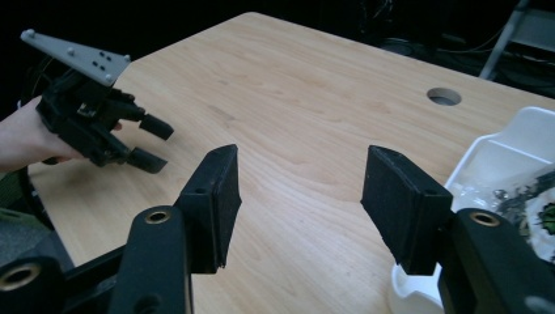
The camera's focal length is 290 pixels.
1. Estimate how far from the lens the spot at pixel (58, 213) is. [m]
0.34 meters
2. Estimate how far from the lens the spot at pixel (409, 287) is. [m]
0.23 meters
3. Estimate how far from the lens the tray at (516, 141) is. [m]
0.29 meters
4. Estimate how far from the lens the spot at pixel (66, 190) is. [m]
0.36 meters
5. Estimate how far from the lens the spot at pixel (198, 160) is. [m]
0.38 meters
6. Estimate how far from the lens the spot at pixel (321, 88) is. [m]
0.48 meters
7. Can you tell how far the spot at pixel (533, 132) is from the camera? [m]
0.28 meters
